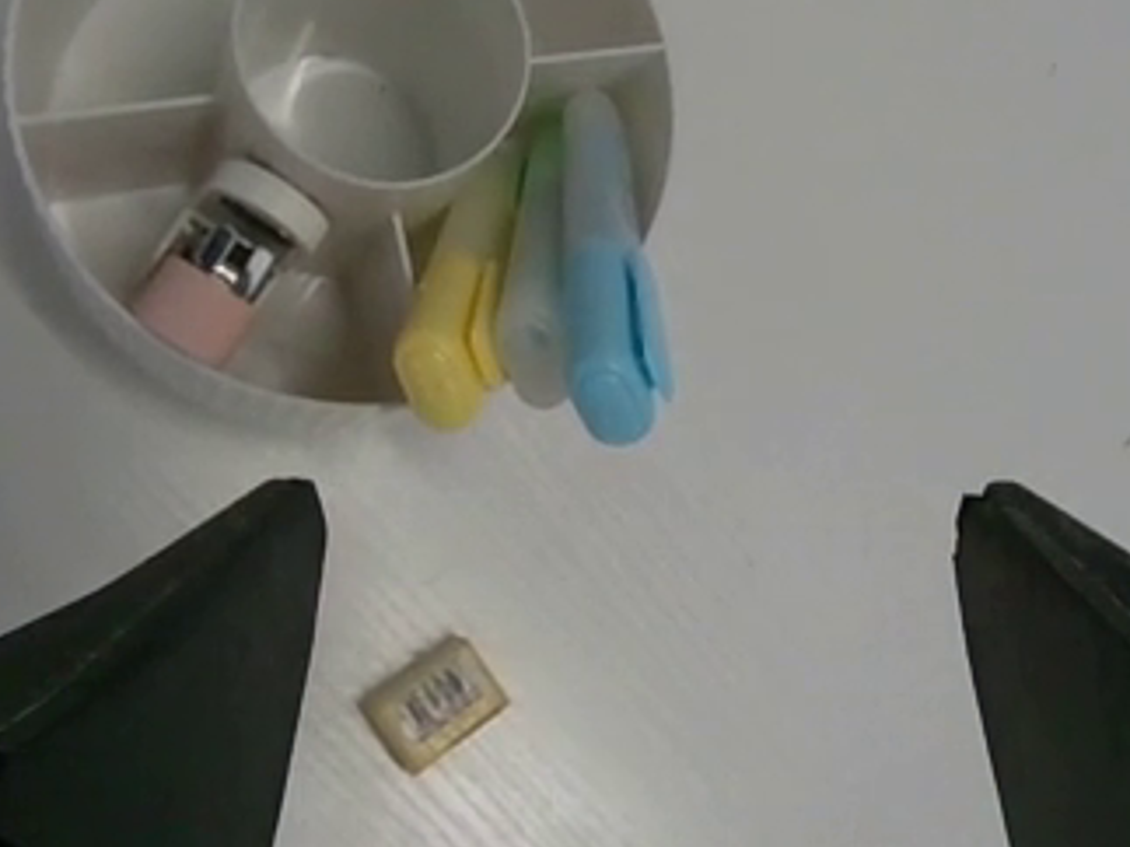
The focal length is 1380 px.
Quick check: the tan eraser at (x=432, y=705) wider than 0.7 inches? yes
Which is more close to camera, the round white plastic organiser at (x=103, y=47) or the yellow marker? the yellow marker
What is the direct line distance between the yellow marker at (x=446, y=351) and the tan eraser at (x=432, y=705)? Roughly is fine. 5 inches
